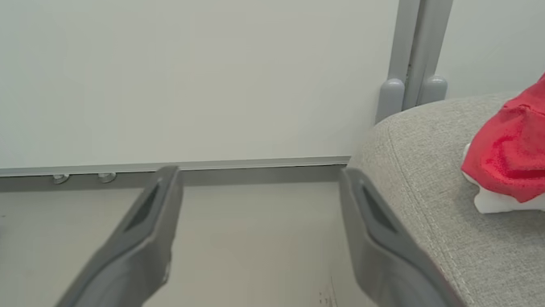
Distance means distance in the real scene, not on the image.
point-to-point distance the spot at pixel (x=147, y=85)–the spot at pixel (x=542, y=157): 539 mm
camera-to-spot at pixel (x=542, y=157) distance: 215 mm
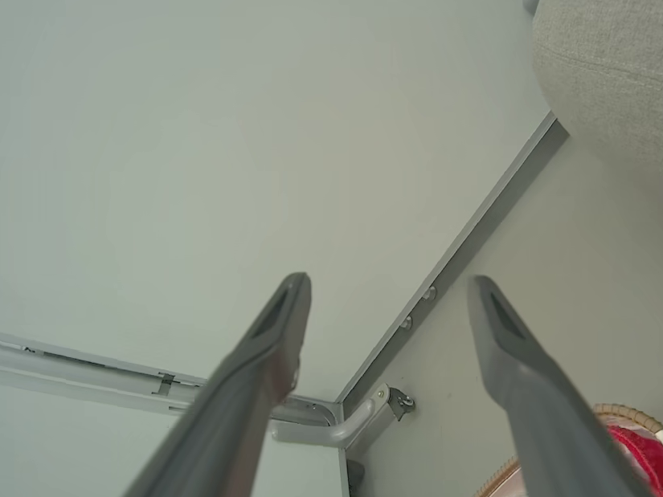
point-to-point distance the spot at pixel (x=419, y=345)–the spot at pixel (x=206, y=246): 481 mm
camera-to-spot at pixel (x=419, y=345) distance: 849 mm
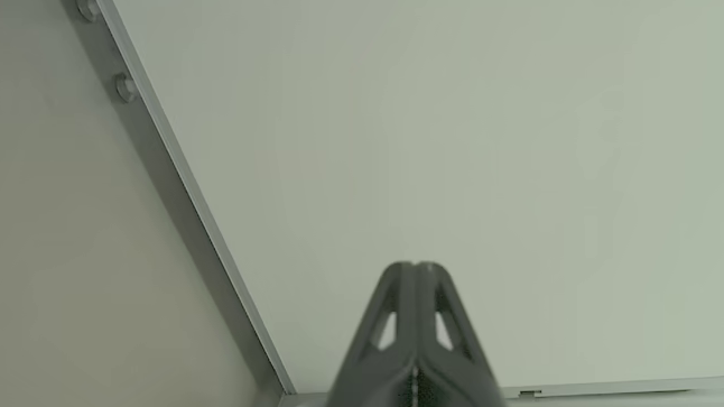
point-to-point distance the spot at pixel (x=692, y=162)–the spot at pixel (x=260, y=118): 481 mm
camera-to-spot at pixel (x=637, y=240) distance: 641 mm
